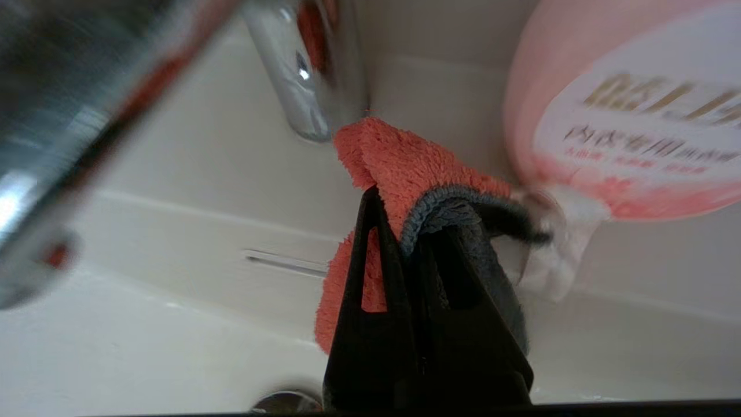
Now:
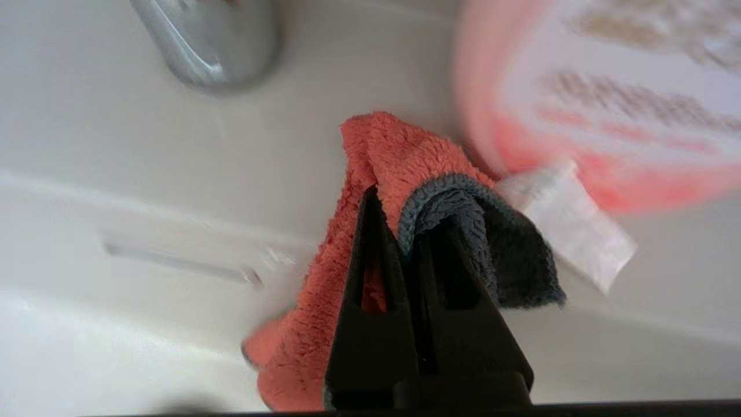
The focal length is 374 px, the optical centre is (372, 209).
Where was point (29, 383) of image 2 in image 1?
[187, 365]
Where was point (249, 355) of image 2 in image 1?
hidden
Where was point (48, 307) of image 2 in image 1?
[195, 309]
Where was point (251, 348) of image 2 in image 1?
hidden
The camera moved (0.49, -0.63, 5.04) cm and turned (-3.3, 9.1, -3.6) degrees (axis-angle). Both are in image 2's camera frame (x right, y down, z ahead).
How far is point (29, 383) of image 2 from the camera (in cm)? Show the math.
In image 1: (187, 365)
Lens distortion: small
With the camera's turn undone = (187, 365) rotated by (3.3, -9.1, 3.6) degrees = (102, 340)
Shift in x = 102 - 29 = 73 px
Pixels from centre = 102 - 372 = -270 px
Depth = (focal length * move right - pixels from centre * move ahead) / shift = (374 * 0.49 - (-270) * 5.04) / 73 = (183.26 - (-1360.8)) / 73 = 1544.06 / 73 = 21.2 cm
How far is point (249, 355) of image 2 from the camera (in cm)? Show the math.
In image 1: hidden, so can't triangulate
Depth by eye ≈ 22.0 cm
